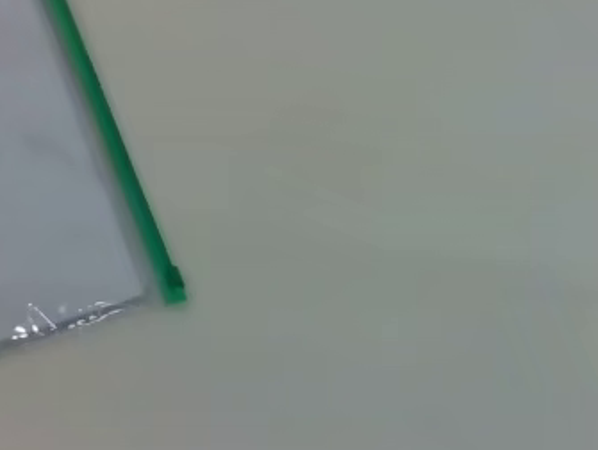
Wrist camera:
Prompt: The spot at pixel x=415, y=438 or the spot at pixel x=495, y=143: which one is nearer the camera?
1. the spot at pixel x=415, y=438
2. the spot at pixel x=495, y=143
Response: 1.

Prompt: does the zipper near x=88, y=88 exceed 27 cm in distance from the camera
1. No
2. Yes
Response: 2.

Prompt: the depth at the spot at pixel x=316, y=97?
1. 29.7 cm
2. 61.3 cm
Response: 2.

Prompt: Depth reading at the spot at pixel x=388, y=116?
1. 27.8 cm
2. 132.0 cm
3. 60.6 cm
4. 287.7 cm
Response: 3.

Prompt: Which of these is closer to the viewer: the spot at pixel x=304, y=18 or the spot at pixel x=572, y=445?
1. the spot at pixel x=572, y=445
2. the spot at pixel x=304, y=18
Response: 1.

Prompt: Compute the depth of the spot at pixel x=375, y=441 in camera coordinates.
1. 32.2 cm
2. 76.9 cm
3. 49.8 cm
4. 20.8 cm
Response: 3.

